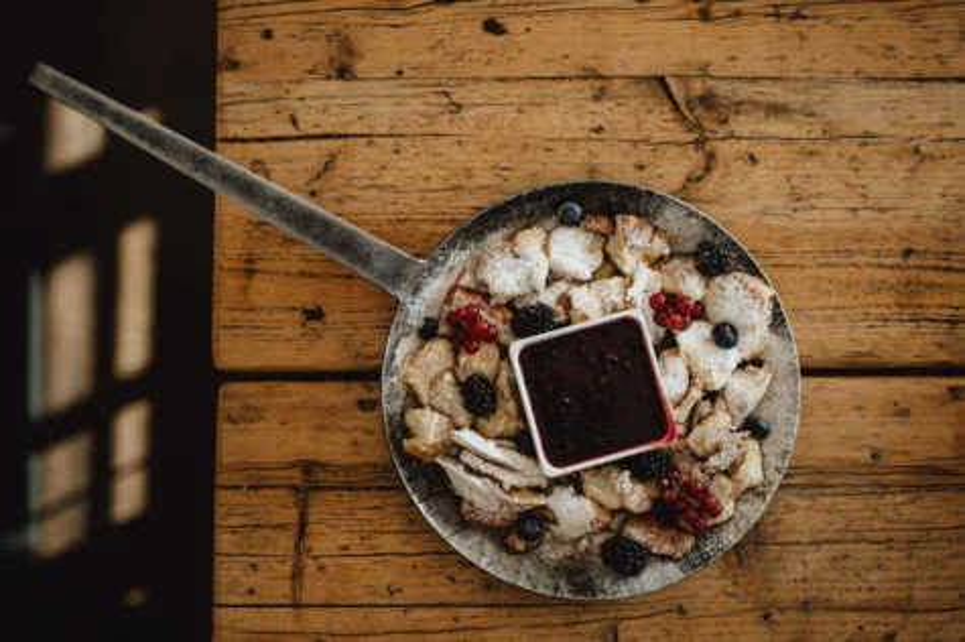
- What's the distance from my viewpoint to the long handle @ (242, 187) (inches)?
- 27.3 inches.
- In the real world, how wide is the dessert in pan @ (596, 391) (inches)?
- 9.8 inches.
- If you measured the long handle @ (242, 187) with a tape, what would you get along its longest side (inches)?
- 11.6 inches.
